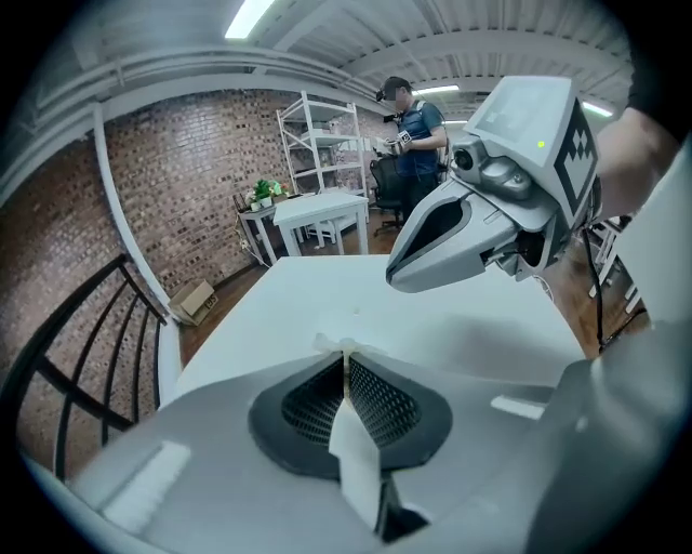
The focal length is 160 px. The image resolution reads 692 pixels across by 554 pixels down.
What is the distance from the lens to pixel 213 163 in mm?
1311

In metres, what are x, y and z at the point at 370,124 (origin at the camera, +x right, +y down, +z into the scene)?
(0.534, -3.364, 2.938)

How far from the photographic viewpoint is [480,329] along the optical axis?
17.2 centimetres

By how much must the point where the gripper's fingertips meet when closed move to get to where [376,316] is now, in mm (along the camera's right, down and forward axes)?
(34, 7, 114)

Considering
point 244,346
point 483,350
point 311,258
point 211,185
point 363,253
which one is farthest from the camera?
point 211,185

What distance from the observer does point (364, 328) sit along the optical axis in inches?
8.29

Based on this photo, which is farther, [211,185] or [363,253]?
[211,185]

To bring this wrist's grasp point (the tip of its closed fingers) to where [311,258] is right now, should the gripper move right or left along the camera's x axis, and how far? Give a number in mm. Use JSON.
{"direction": "left", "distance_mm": 94}

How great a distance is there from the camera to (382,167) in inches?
86.63

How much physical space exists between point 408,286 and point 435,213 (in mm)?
73

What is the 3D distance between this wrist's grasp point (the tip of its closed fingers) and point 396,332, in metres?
0.11

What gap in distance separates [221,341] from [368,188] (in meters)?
3.55

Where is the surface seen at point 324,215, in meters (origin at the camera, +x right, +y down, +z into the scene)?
(-0.128, -0.340, 0.930)

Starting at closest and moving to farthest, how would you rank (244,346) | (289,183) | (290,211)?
1. (244,346)
2. (290,211)
3. (289,183)

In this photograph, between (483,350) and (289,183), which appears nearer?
(483,350)

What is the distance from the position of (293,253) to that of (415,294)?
2.888 feet

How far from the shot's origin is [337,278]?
1.024 feet

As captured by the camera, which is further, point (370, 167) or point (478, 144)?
point (370, 167)

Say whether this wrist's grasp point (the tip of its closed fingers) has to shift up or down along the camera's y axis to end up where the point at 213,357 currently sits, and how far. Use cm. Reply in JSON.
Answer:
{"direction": "down", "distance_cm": 7.3}

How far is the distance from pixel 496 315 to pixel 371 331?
0.600 feet

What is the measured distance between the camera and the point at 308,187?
2.37 metres

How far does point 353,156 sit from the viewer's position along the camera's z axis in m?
2.81

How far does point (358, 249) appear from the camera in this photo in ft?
6.87

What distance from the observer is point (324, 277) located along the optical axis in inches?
12.70

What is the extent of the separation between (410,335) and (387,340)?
2.9 centimetres

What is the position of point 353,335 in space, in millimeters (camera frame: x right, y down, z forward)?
(8, 81, 204)

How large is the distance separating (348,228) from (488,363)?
2.71 meters
